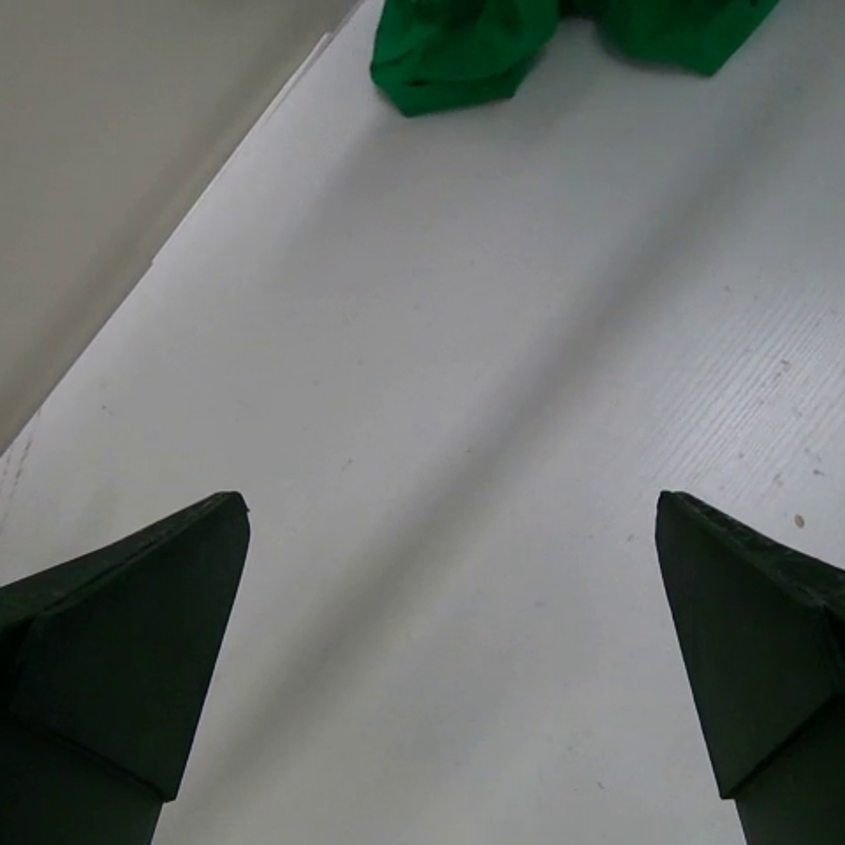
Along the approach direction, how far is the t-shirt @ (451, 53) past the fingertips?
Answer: Roughly 0.38 m.
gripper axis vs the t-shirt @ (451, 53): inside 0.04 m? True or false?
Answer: False.
